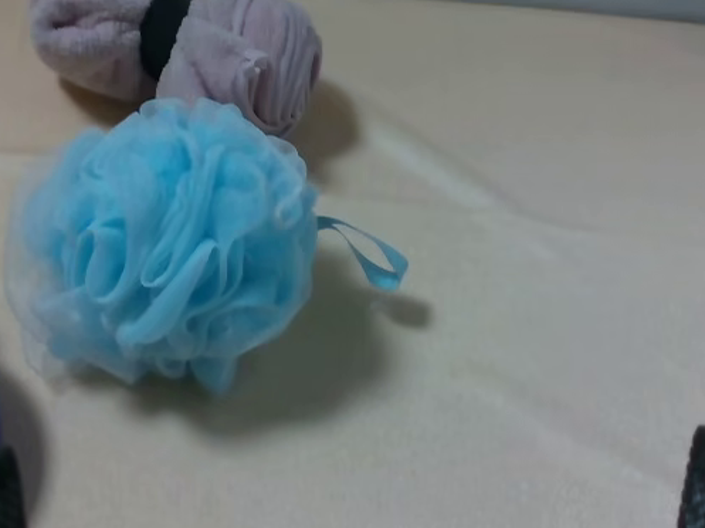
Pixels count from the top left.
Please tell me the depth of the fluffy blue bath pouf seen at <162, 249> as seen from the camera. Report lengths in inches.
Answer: About 14.1 in
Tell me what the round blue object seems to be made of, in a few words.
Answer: Soft mesh netting
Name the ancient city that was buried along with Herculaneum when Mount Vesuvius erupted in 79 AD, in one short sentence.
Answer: The city was Pompeii.
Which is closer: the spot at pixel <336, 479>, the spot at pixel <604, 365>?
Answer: The spot at pixel <336, 479>
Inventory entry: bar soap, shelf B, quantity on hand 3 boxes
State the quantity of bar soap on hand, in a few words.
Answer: 3 boxes
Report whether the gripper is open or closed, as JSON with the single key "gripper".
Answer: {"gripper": "open"}
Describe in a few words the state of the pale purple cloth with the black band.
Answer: Rolled up and banded
